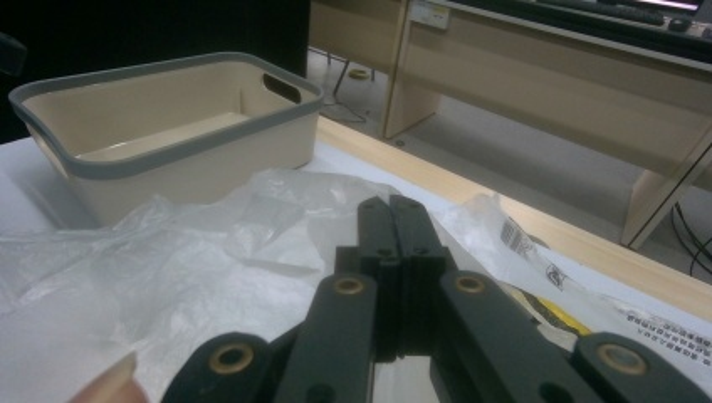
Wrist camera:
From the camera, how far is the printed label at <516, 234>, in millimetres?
It's 312 millimetres away.

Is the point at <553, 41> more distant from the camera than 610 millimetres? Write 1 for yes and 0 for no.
1

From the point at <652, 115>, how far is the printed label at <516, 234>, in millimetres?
That's roughly 1312 millimetres.

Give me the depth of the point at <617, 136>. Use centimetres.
It's 133.0 centimetres away.

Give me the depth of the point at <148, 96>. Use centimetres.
Roughly 45.1 centimetres.

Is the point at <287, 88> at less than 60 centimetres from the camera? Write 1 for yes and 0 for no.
1

